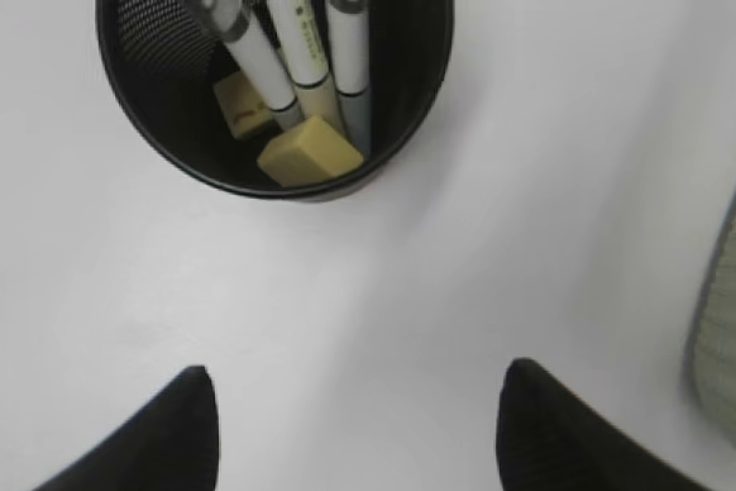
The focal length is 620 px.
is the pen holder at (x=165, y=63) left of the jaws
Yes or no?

yes

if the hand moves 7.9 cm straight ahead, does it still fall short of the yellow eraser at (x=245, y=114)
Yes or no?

yes

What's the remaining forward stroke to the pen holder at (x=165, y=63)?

about 3.9 in

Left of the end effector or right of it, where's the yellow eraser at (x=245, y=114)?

left

